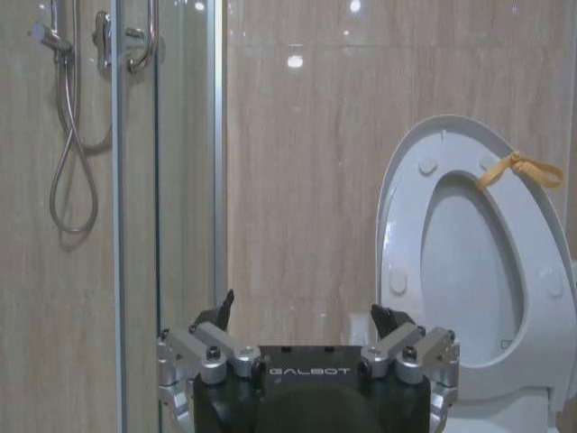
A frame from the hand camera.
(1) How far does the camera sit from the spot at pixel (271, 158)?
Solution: About 90.2 centimetres from the camera.
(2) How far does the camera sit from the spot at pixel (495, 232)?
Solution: About 62.9 centimetres from the camera.
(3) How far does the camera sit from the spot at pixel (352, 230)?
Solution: About 90.1 centimetres from the camera.
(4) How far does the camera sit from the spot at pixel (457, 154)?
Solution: About 64.6 centimetres from the camera.
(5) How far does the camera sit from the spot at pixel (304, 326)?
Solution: About 89.8 centimetres from the camera.
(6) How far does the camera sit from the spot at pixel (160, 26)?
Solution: About 53.8 centimetres from the camera.
